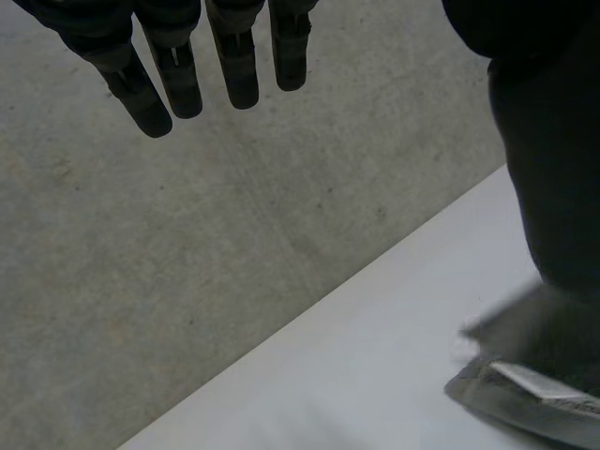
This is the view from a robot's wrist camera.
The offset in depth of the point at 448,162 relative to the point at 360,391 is 473 mm.
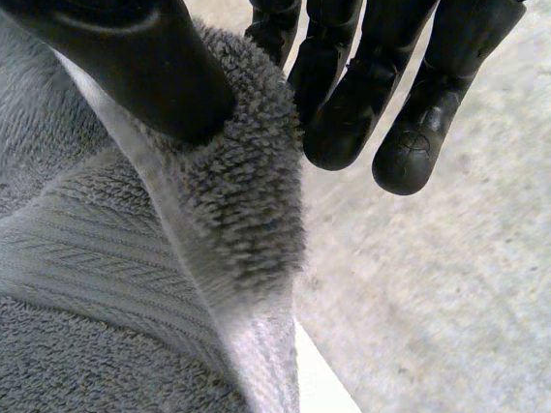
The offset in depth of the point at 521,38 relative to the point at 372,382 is -106 mm.
